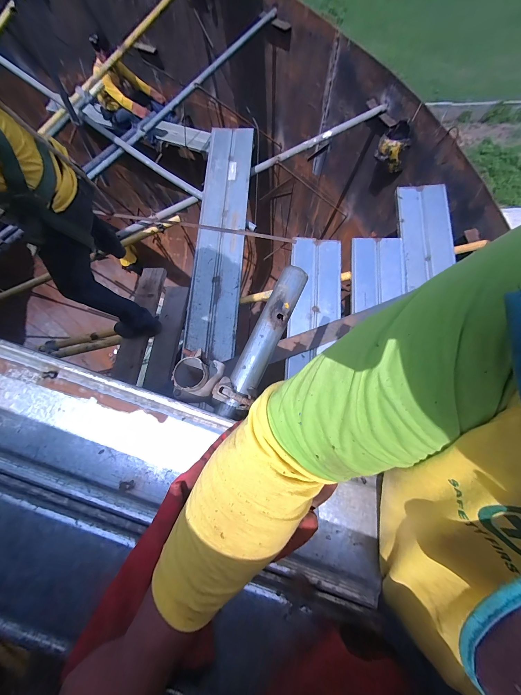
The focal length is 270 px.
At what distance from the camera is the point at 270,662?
0.29 meters

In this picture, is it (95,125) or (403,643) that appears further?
(95,125)

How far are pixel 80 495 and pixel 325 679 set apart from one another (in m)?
0.34

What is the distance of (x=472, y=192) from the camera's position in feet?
5.34

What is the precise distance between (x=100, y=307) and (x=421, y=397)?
1451mm

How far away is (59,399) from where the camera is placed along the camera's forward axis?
0.35 meters

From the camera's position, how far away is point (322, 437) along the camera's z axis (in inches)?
8.57

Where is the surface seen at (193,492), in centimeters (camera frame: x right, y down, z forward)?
(-7.1, 15.2, 28.2)

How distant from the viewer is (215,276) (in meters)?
1.57

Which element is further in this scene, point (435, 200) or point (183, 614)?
point (435, 200)

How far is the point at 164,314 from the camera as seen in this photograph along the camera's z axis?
1.50 m

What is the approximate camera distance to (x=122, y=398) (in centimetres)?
35.4

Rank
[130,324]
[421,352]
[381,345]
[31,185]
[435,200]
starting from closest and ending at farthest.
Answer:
1. [421,352]
2. [381,345]
3. [31,185]
4. [130,324]
5. [435,200]

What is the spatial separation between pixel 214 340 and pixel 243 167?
1.16 meters

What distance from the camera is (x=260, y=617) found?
12.15 inches

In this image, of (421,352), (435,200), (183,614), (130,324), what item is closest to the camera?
(421,352)

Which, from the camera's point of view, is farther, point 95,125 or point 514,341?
point 95,125

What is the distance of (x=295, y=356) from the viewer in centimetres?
142.8

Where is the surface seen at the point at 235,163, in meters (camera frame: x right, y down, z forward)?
(-0.159, -1.187, 1.726)

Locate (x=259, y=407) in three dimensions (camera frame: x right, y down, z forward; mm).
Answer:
(-1, 60, 269)

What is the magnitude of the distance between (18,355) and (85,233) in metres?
0.89

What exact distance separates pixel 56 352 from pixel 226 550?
1.72 m

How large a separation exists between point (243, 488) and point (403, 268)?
1654mm
